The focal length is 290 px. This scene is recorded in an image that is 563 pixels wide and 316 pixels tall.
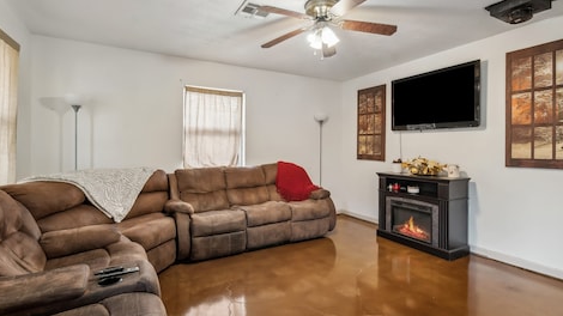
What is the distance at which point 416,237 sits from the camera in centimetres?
365

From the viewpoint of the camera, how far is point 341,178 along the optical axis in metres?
5.64

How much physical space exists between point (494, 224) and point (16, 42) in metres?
5.40

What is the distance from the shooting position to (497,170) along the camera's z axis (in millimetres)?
3271

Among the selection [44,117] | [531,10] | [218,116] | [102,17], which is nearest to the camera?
[531,10]

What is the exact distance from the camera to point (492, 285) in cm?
261

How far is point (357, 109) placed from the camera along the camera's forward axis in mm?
5263

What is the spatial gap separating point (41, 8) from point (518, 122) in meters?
4.92

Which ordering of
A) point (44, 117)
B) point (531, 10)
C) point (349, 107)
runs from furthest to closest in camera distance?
point (349, 107) → point (44, 117) → point (531, 10)

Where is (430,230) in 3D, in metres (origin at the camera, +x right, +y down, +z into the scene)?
(1.82, 0.88, 3.49)

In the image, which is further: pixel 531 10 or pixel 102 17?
pixel 102 17

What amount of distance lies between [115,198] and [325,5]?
2.74 metres

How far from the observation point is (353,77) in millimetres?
5290

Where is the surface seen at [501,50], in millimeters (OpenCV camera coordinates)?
(2498, -1215, 3212)

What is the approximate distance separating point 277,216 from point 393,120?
91.4 inches

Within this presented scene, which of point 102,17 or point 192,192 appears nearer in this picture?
point 102,17

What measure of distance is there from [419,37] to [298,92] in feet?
7.59

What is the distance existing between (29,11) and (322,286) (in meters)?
3.81

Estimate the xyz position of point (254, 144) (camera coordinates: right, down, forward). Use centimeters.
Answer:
(-43, -23, 487)

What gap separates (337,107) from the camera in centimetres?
565

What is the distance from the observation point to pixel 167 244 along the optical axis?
121 inches

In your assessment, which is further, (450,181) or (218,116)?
(218,116)

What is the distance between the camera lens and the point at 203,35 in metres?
3.40
